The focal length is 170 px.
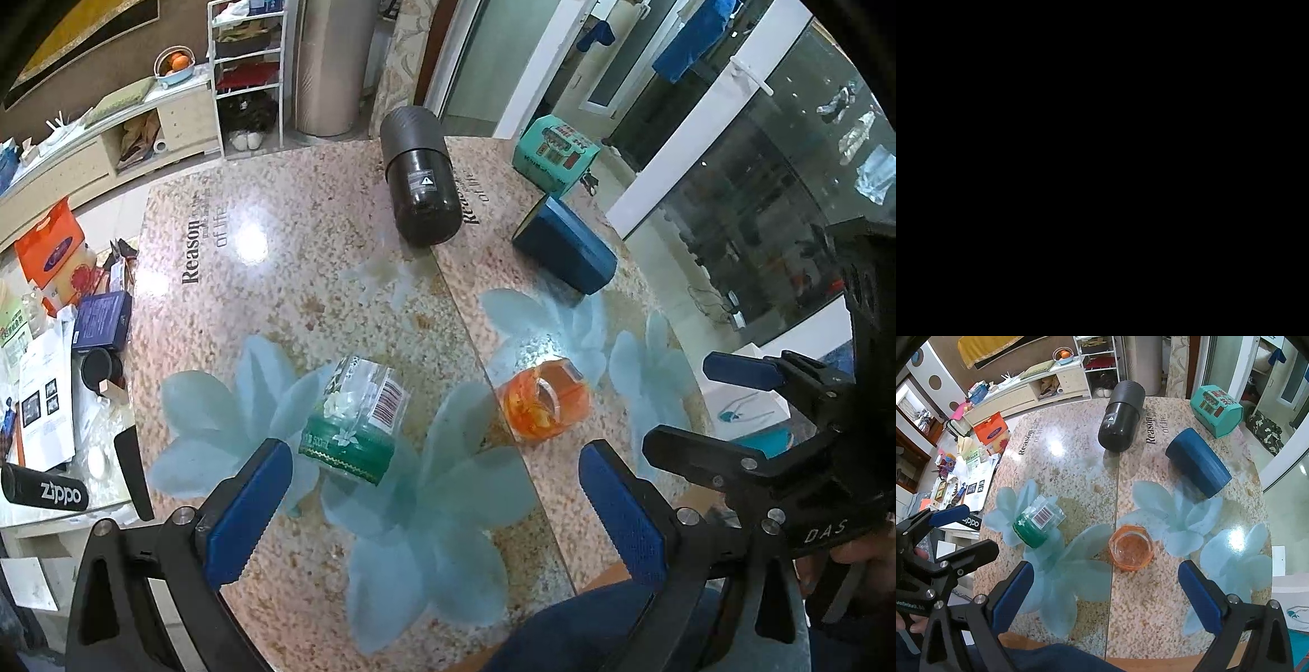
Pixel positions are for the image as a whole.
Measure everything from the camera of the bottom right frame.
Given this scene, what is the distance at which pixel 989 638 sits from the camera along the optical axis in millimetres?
40

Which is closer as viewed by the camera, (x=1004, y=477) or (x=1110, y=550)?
(x=1110, y=550)

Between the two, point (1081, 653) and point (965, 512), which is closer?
point (965, 512)

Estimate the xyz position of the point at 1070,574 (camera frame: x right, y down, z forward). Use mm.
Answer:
(-54, 116, 270)

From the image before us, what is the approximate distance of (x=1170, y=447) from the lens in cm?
26.6

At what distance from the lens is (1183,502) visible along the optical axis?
11.05 inches

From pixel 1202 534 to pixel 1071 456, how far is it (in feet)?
0.980

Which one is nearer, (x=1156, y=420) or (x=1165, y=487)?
(x=1165, y=487)

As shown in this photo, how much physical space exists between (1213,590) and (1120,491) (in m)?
0.249

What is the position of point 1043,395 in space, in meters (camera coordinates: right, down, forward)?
(-0.669, -1.226, 1.584)

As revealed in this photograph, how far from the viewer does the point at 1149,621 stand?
0.219 m

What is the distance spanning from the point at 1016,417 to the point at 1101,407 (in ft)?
5.870

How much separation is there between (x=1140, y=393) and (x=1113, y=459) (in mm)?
167

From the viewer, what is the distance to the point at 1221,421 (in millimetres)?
258

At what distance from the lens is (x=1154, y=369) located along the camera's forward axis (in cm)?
116.2

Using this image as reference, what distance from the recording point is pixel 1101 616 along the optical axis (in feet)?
0.772

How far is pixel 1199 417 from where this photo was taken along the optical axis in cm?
32.6
